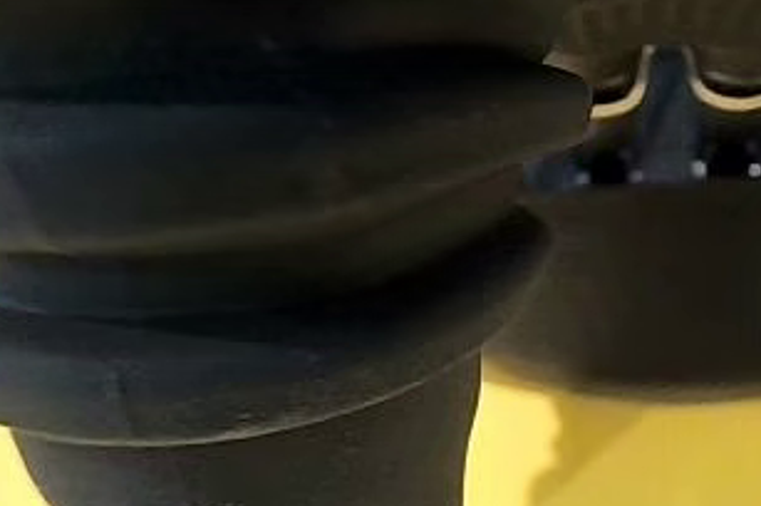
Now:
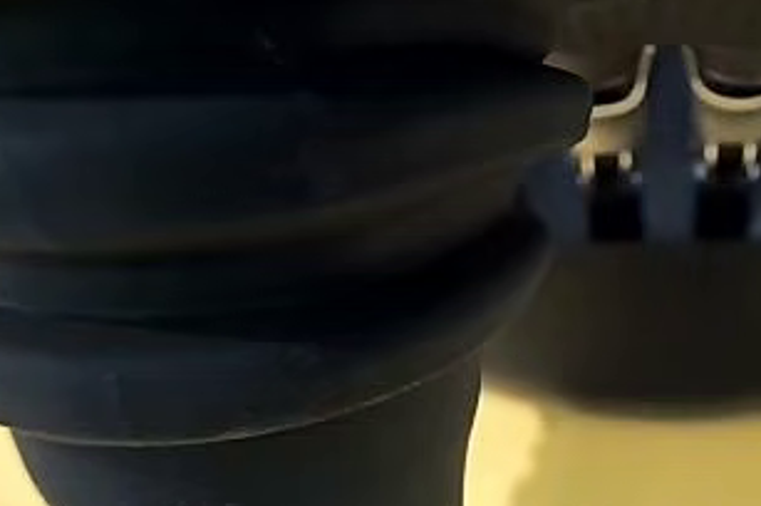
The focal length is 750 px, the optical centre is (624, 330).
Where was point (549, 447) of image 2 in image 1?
[564, 438]
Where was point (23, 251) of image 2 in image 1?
on the gripper
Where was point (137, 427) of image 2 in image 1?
on the gripper
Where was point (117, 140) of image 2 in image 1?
on the gripper
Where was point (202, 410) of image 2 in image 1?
on the gripper
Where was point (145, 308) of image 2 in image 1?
on the gripper
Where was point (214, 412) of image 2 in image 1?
on the gripper
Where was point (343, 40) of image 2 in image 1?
on the gripper
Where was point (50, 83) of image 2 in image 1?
on the gripper
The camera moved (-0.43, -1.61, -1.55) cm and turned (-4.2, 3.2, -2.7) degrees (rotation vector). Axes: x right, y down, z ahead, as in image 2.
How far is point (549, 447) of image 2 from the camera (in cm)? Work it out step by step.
In image 1: (564, 438)
Lens distortion: small
Without the rotation = (564, 438) rotated by (4.2, -3.2, 2.7) degrees = (518, 379)
Disparity in y = 379 - 447 = -68 px
Pixels from centre = 379 - 330 = 49 px
Depth = (focal length * move down - pixels from centre * move ahead) / disparity = (750 * (-1.61) - 49 * (-1.55)) / (-68) = (-1207.5 - (-75.95)) / (-68) = -1131.55 / (-68) = 16.6 cm
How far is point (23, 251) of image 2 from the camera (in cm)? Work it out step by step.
In image 1: it moves with the camera, so can't triangulate
Estimated depth ~ 4.9 cm
